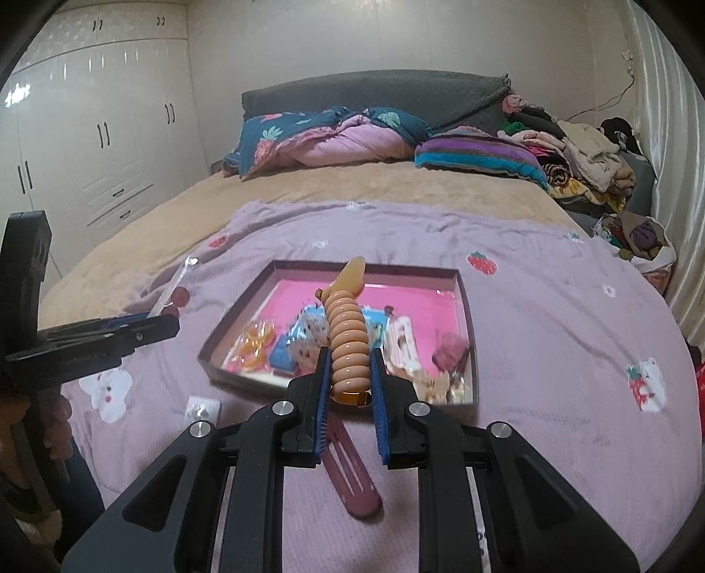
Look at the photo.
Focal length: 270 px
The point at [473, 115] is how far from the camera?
around 59.1 inches
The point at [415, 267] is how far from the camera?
around 15.8 inches
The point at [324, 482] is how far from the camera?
around 7.7 inches
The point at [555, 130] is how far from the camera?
around 44.0 inches
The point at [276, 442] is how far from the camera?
around 2.5 inches
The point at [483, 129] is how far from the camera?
around 60.2 inches
